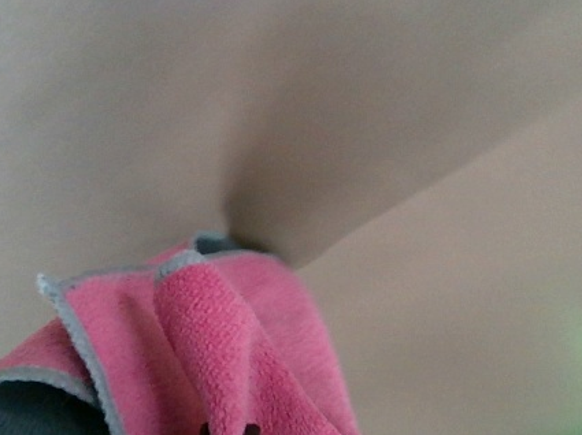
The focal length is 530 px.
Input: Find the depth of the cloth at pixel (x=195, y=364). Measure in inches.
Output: 5.6 in
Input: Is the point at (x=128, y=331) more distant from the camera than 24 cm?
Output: Nope
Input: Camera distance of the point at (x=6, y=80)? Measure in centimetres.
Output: 23.7 cm
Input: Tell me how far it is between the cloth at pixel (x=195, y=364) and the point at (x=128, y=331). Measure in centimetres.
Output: 2.5 cm
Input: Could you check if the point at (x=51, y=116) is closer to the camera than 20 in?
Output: Yep
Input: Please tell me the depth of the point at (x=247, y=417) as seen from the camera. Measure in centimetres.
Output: 13.9 cm
